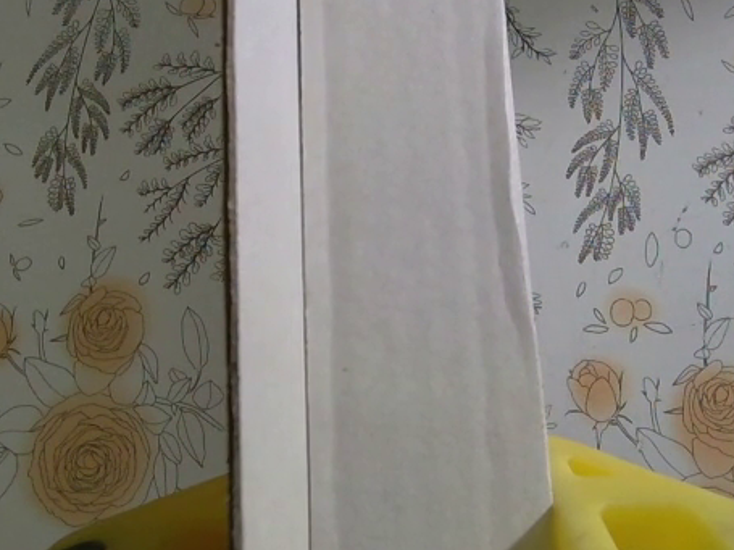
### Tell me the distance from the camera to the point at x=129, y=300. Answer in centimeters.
It's about 21.7 centimetres away.

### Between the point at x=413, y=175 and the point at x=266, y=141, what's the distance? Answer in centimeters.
About 1.7 centimetres apart.

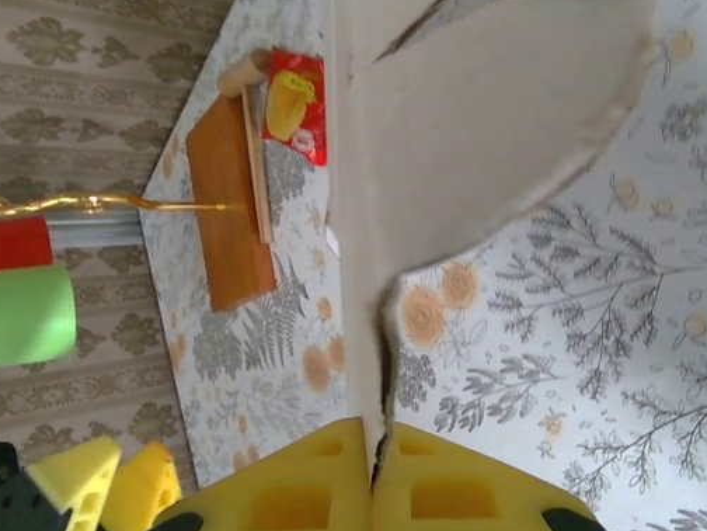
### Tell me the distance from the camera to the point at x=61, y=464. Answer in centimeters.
It's about 27.8 centimetres away.

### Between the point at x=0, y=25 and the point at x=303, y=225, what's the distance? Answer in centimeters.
About 36.3 centimetres apart.

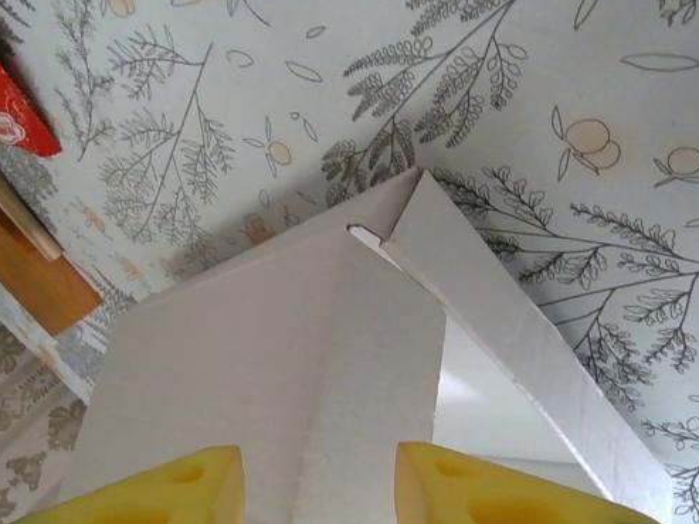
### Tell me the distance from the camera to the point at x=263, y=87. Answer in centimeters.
It's about 17.6 centimetres away.

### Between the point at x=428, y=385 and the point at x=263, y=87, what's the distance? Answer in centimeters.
About 10.6 centimetres apart.

